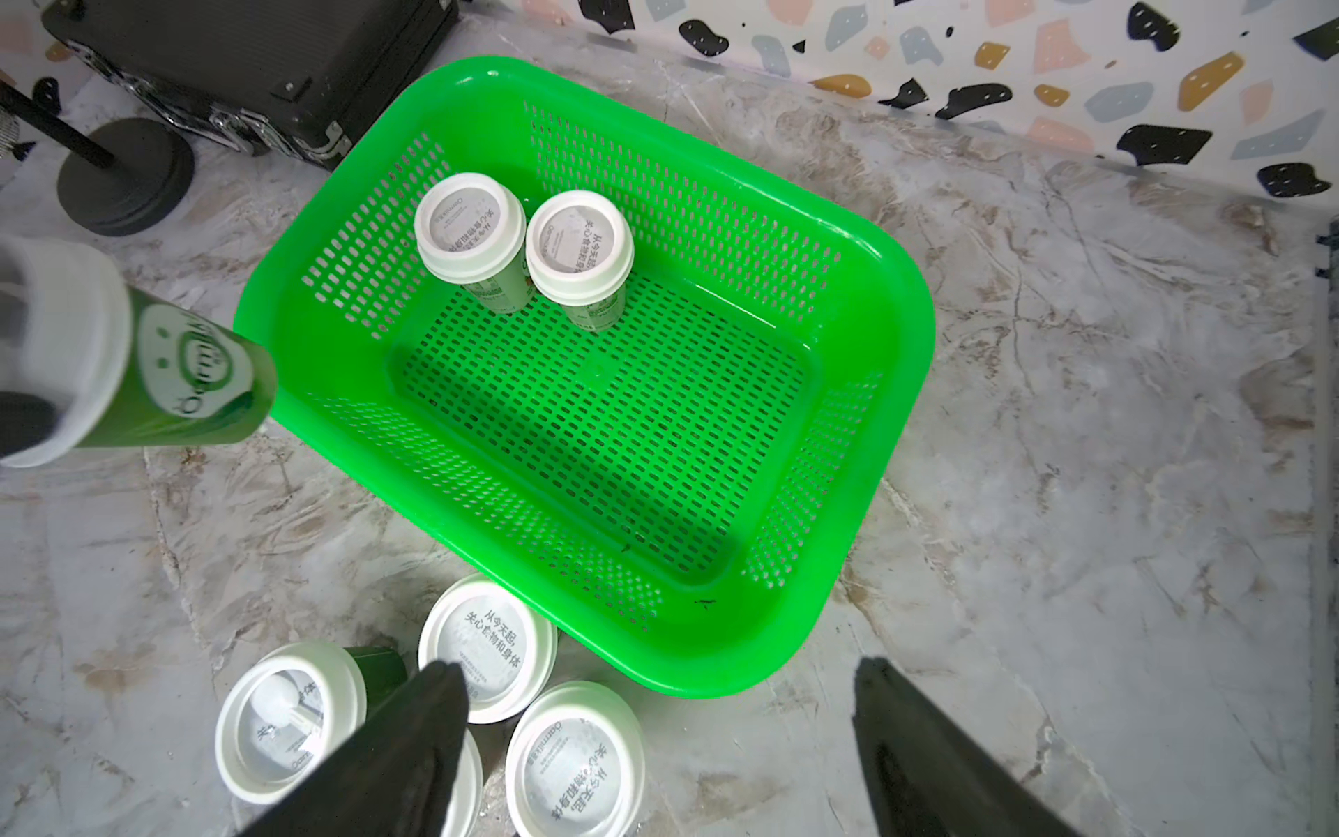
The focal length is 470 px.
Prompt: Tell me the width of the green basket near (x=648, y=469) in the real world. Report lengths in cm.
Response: 27

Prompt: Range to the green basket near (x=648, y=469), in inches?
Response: 13

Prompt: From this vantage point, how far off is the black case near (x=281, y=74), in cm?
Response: 38

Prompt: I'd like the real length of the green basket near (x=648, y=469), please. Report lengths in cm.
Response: 37

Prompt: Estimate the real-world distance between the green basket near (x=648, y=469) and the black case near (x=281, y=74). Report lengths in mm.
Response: 427

